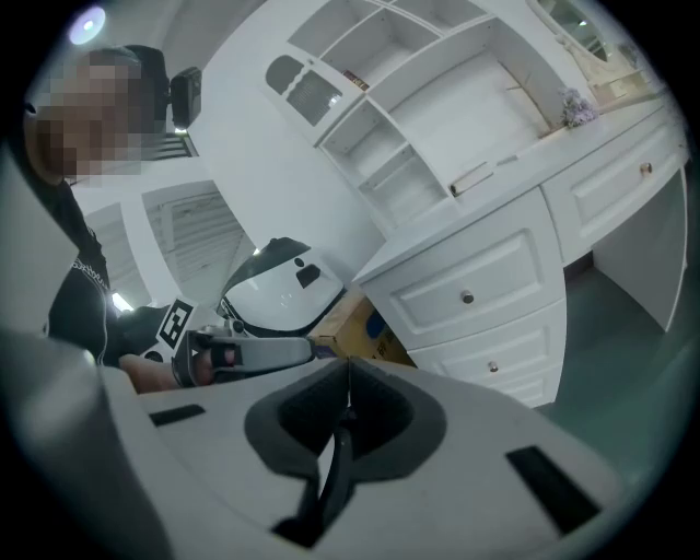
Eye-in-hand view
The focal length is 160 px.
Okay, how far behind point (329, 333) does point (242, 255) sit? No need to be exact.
3.25m.
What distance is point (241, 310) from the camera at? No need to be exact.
0.67m.
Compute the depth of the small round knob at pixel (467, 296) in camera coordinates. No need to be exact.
0.27m.
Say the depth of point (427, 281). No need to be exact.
0.31m.
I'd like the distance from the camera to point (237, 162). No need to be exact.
1.08m.
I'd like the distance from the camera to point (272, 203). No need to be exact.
1.13m.
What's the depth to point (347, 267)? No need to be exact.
1.11m.
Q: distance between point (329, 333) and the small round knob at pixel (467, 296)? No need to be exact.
0.34m.
